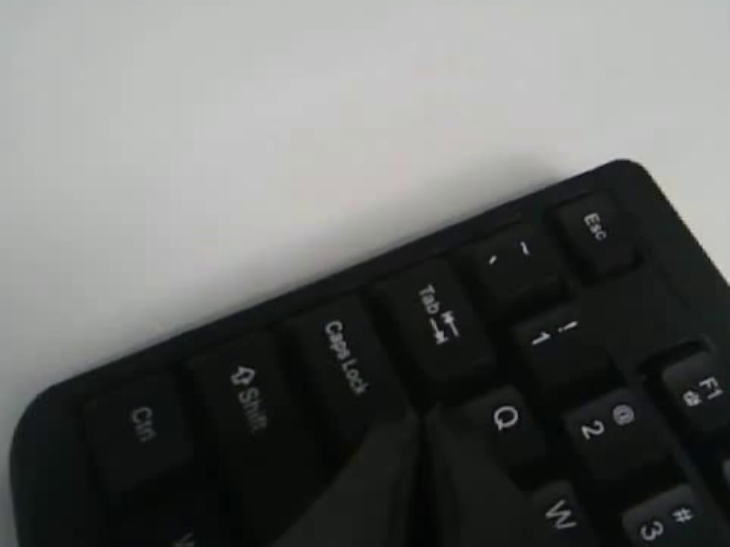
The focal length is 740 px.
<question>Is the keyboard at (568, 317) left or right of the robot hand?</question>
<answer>Right.</answer>
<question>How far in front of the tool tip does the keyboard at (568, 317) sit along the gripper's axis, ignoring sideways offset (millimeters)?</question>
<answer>31 mm.</answer>
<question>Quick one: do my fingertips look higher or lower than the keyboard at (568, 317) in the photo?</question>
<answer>Lower.</answer>
